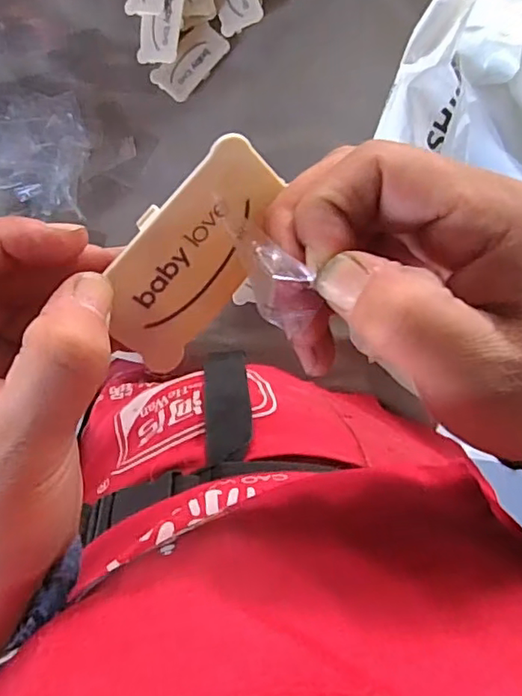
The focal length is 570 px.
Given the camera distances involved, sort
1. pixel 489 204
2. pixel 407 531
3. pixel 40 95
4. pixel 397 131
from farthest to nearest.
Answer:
pixel 40 95
pixel 397 131
pixel 407 531
pixel 489 204

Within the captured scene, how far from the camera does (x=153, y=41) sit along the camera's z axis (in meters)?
0.506

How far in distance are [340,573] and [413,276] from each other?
0.305ft

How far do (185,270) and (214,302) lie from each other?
1.7 centimetres

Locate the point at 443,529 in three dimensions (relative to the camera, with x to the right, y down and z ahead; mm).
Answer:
(62, 61, 210)

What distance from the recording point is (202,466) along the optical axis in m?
0.353

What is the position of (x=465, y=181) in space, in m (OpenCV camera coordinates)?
(0.054, -0.045, 0.152)

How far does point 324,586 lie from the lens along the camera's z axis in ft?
0.570

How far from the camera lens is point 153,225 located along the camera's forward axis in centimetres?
16.6

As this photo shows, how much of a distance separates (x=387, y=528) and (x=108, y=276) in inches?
4.98

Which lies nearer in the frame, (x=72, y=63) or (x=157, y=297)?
(x=157, y=297)

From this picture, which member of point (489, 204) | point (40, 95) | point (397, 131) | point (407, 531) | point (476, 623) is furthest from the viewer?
point (40, 95)

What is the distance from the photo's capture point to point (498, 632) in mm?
172

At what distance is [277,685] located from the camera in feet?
0.410

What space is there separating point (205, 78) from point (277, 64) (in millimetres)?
70

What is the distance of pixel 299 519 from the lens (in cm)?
20.2

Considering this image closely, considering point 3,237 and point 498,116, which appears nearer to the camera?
point 3,237

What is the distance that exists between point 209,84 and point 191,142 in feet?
0.191

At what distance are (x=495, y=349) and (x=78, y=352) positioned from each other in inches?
4.21

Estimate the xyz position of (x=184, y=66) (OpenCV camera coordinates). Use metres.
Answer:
(-0.073, -0.270, 0.513)

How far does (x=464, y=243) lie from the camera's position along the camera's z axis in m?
0.155

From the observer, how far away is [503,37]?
1.557 ft

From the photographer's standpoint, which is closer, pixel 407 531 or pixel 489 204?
pixel 489 204
